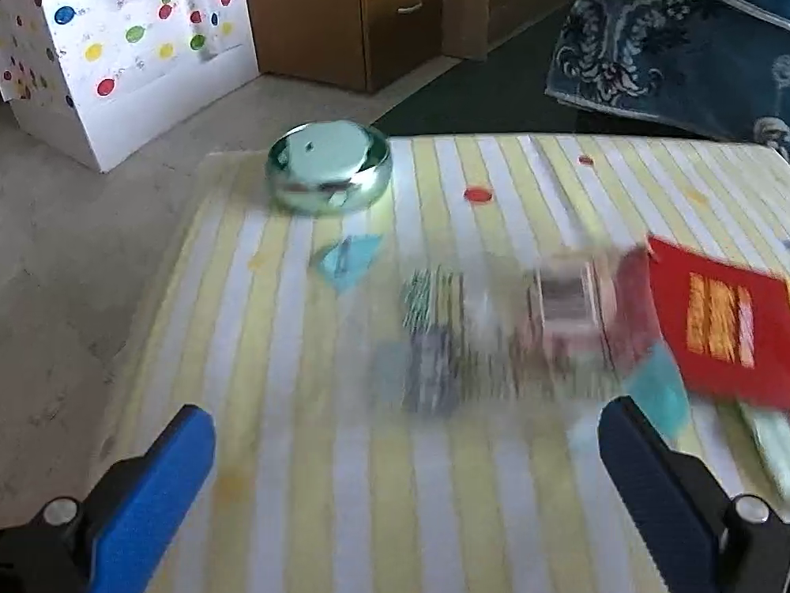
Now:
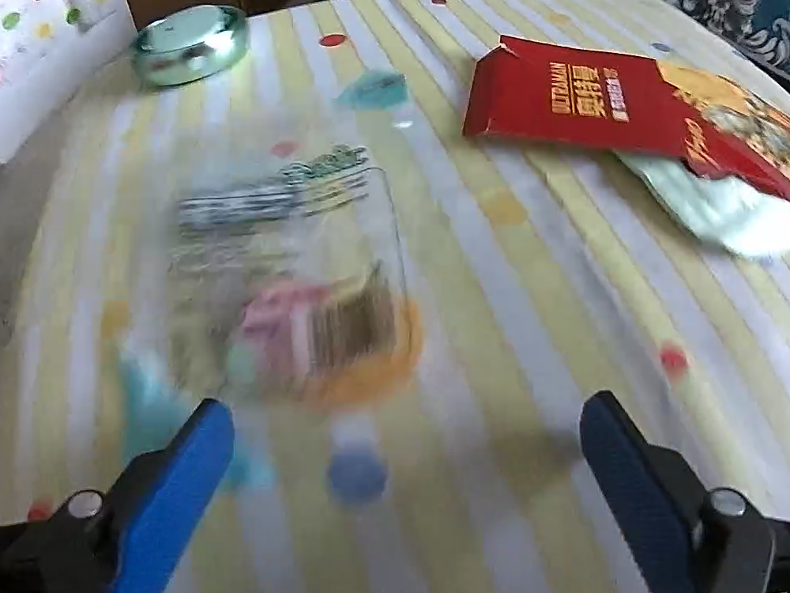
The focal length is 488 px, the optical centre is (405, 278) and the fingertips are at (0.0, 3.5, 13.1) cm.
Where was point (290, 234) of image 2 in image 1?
[418, 436]
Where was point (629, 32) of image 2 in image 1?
[762, 223]
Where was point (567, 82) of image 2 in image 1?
[703, 303]
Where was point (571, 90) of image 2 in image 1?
[706, 314]
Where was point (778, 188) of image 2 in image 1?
out of view
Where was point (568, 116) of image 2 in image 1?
[700, 351]
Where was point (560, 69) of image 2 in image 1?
[698, 284]
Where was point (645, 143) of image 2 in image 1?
[763, 394]
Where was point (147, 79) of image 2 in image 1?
[280, 197]
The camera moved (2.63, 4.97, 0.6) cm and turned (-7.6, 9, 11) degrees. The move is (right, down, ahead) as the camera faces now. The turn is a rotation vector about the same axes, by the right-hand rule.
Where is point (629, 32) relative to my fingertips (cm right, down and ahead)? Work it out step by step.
Match in image 1: (762, 223)
Lens distortion: too large to triangulate
Depth: about 25.4 cm
Right of the camera: about 14.0 cm
Down from the camera: about -15.4 cm
Offset = (right, down, depth) - fingertips = (14.0, -15.4, 25.4) - (0.0, 3.5, 13.1) = (14.0, -18.9, 12.3) cm
Between the fingers? no
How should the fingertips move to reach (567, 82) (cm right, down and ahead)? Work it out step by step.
Match in image 1: (703, 303)
Lens distortion: too large to triangulate
Depth: about 19.4 cm
Right of the camera: about 7.1 cm
Down from the camera: about -8.6 cm
Offset = (right, down, depth) - fingertips = (7.1, -8.6, 19.4) - (0.0, 3.5, 13.1) = (7.1, -12.1, 6.3) cm
Between the fingers? no
